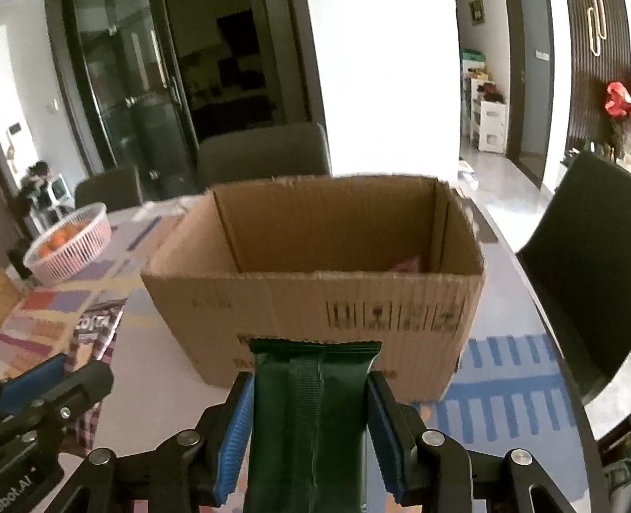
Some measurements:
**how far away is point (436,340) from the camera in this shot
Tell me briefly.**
It's about 18.6cm away.

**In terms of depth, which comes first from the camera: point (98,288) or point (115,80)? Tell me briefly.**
That's point (98,288).

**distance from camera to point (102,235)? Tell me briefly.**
Close to 59.7cm.

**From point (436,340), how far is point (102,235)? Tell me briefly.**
About 71.4cm apart.

